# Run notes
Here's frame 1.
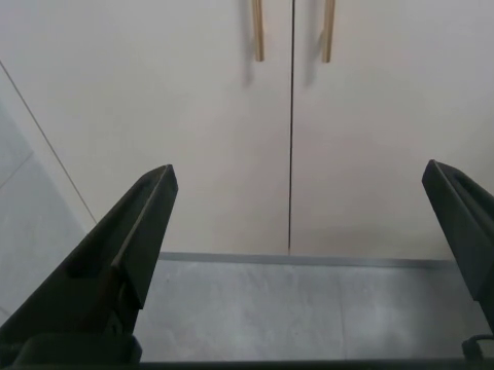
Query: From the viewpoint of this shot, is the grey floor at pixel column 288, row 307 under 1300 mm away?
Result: Yes.
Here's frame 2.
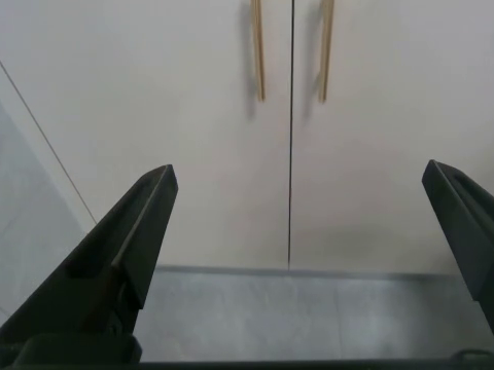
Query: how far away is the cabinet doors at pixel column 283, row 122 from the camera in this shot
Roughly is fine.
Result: Its depth is about 481 mm.
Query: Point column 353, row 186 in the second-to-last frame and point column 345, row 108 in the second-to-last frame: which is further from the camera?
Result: I'd go with point column 353, row 186 in the second-to-last frame.
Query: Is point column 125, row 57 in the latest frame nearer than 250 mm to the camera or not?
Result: No.
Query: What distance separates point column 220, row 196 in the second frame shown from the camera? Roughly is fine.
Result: I'd say 598 mm.
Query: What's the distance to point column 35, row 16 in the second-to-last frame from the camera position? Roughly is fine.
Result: That's 420 mm.
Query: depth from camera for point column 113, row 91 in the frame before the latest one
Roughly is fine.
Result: Close to 478 mm.
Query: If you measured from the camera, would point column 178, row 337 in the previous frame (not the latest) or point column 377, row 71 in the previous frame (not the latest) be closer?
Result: I'd say point column 377, row 71 in the previous frame (not the latest).
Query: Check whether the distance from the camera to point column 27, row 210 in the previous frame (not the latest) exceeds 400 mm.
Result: Yes.
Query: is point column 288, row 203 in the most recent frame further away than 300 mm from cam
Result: Yes.
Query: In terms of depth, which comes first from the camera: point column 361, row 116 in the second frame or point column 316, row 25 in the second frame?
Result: Point column 316, row 25 in the second frame is closer to the camera.
